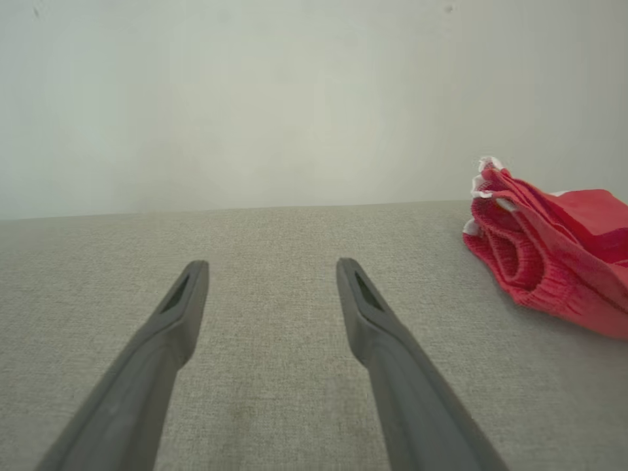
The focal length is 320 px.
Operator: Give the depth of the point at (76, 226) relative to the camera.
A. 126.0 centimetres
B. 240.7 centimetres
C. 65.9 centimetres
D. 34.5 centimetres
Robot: D. 34.5 centimetres
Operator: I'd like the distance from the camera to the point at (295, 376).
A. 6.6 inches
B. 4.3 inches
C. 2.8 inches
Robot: A. 6.6 inches
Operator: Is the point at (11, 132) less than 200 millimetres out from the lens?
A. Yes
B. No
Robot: B. No
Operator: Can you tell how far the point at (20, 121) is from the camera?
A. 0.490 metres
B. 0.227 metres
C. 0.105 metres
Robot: A. 0.490 metres
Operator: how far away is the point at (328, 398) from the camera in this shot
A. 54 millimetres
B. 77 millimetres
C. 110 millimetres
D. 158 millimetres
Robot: D. 158 millimetres
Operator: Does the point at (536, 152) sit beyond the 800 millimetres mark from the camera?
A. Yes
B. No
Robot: B. No
